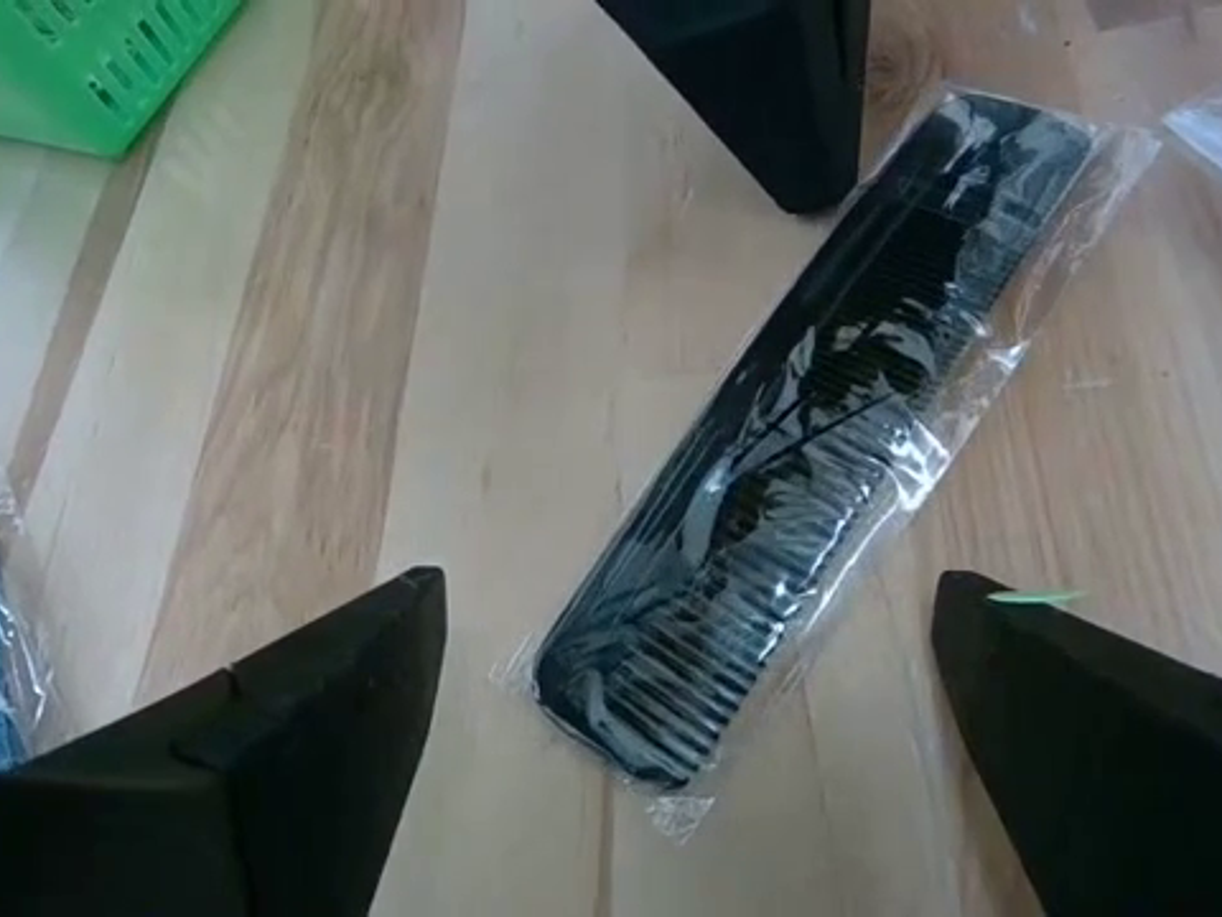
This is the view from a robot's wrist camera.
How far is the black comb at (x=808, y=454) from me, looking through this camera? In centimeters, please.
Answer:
Approximately 12.7 cm.
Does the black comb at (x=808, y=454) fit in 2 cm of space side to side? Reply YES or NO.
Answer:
NO.
